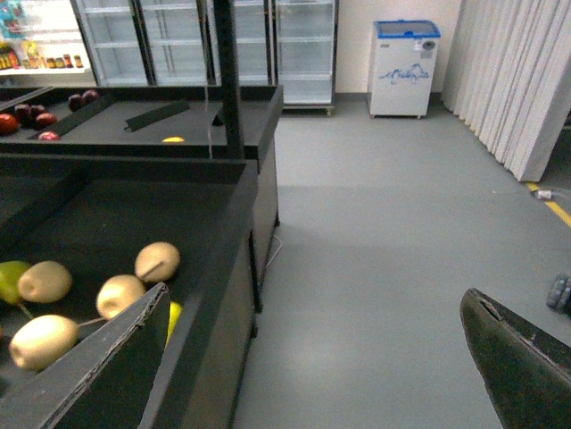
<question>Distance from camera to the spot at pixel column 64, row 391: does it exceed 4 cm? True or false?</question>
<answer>true</answer>
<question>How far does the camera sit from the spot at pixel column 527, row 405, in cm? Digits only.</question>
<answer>8</answer>
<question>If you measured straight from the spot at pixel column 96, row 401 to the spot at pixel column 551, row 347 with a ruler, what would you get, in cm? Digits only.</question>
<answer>9</answer>
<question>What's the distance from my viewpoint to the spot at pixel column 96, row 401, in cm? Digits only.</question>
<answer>7</answer>
